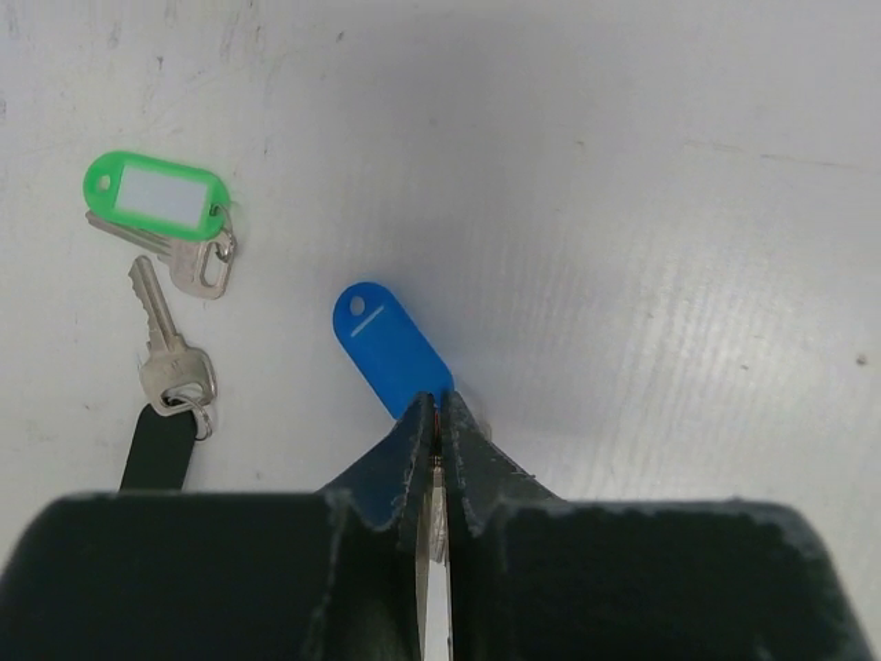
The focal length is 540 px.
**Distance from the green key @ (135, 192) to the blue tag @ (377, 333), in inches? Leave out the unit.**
3.5

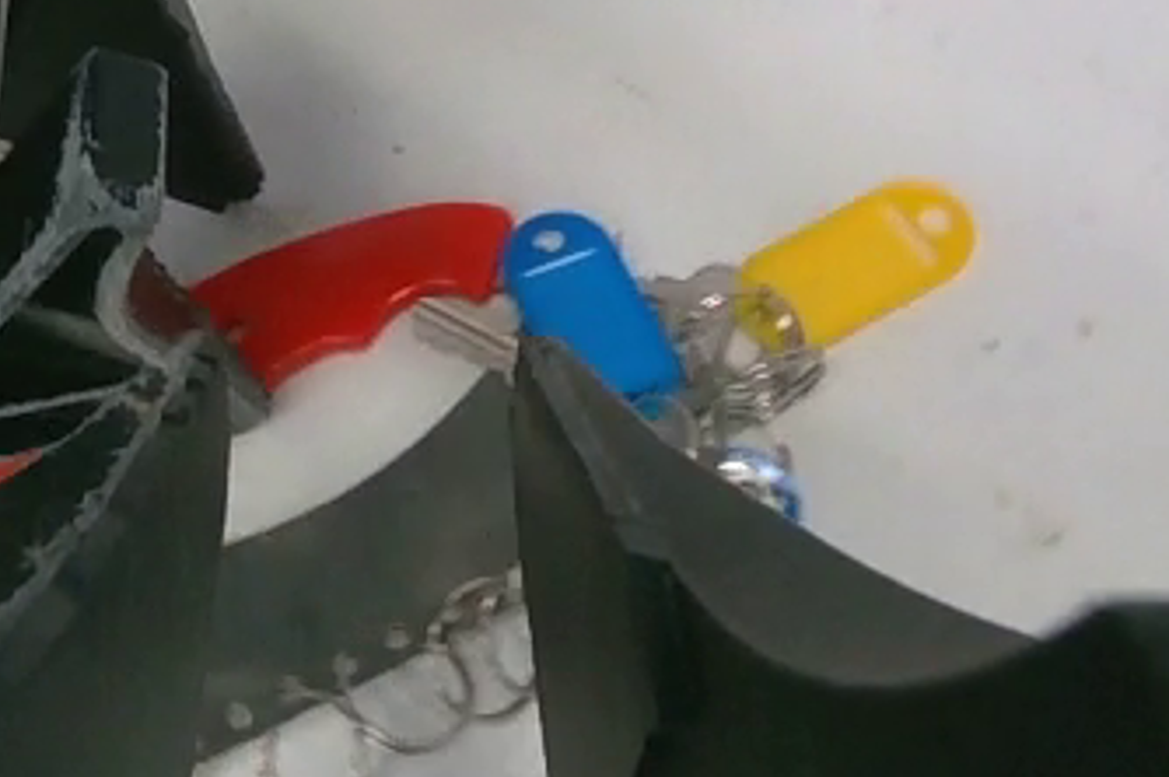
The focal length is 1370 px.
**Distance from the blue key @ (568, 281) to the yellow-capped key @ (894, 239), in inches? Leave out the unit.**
2.4

